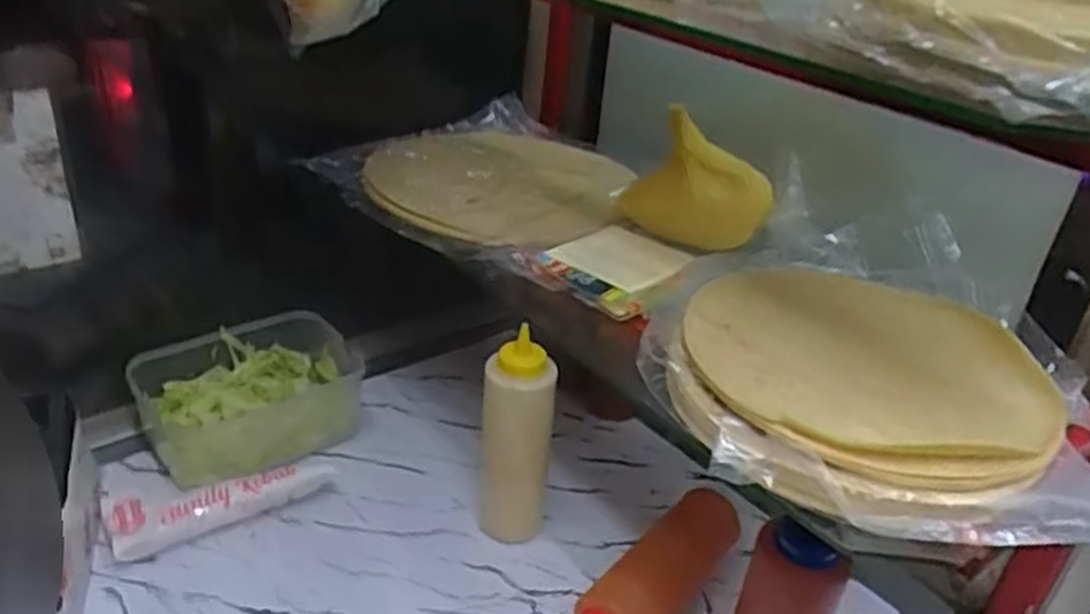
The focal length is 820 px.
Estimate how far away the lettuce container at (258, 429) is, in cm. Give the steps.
Opposite edges: (142, 428), (364, 365)
Actual size ≈ 23.1 cm
Apparent size = sqrt((364 - 142)^2 + (428 - 365)^2) = 231 px
Depth = focal length * actual size / apparent size = 820 * 23.1 / 231 = 82.0 cm
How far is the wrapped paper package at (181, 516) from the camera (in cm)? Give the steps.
Opposite edges: (109, 545), (334, 466)
Actual size ≈ 21.1 cm
Apparent size = sqrt((334 - 109)^2 + (545 - 466)^2) = 238 px
Depth = focal length * actual size / apparent size = 820 * 21.1 / 238 = 72.7 cm
